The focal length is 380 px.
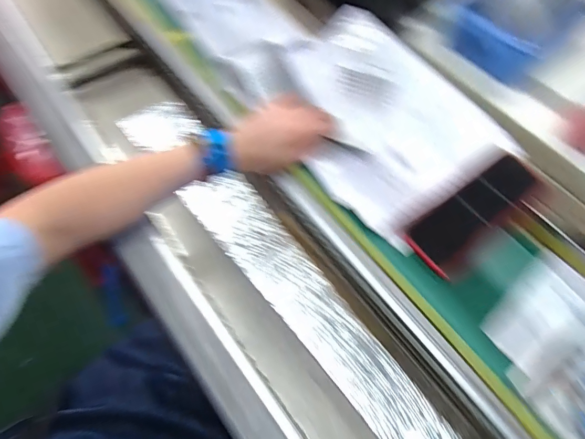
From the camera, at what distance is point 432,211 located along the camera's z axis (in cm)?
43.3

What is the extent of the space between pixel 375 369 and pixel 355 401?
0.04m

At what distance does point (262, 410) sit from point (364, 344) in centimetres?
18.0

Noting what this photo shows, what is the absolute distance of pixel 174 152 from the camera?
15.93 inches

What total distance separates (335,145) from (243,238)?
0.18 m

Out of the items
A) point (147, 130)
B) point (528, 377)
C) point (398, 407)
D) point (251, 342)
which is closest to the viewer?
point (528, 377)

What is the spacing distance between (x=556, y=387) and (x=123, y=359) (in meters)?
0.49

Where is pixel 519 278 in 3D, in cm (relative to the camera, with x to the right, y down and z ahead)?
(24.8, 6.5, 41.2)

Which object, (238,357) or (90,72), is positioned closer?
(238,357)

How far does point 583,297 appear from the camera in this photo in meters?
0.41

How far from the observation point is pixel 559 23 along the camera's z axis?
1.618 feet

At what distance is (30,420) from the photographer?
1.411ft

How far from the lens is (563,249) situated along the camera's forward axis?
424 mm

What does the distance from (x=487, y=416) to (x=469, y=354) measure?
0.06m

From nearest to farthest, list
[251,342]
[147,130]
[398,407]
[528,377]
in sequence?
1. [528,377]
2. [398,407]
3. [251,342]
4. [147,130]

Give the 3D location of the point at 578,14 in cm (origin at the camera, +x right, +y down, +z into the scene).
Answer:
(38.5, -27.6, 50.8)

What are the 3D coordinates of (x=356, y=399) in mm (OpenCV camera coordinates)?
(76, 213, 445)

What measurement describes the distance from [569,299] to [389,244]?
0.653 ft

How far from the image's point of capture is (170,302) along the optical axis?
0.38 meters

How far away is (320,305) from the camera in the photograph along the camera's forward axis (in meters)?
0.49

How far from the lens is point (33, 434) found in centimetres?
41.4

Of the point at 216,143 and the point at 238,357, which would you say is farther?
the point at 216,143

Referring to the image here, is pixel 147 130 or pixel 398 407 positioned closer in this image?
pixel 398 407
